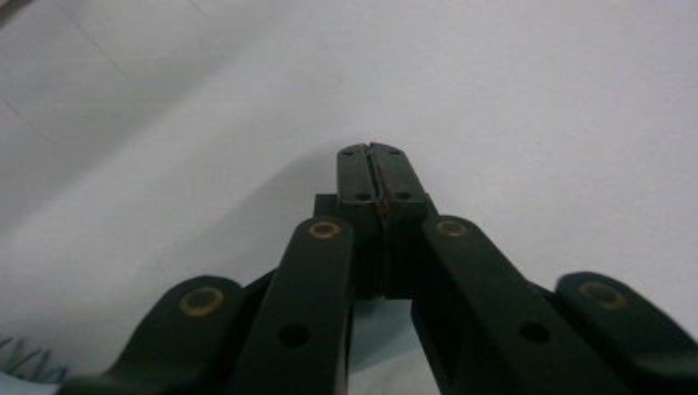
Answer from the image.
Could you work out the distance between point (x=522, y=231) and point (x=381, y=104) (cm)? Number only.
6.5
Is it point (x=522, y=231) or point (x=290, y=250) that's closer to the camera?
point (x=290, y=250)
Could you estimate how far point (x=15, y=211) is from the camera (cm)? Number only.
10.3
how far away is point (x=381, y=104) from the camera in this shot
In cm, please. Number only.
11.9
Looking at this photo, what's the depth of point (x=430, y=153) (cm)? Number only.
12.0
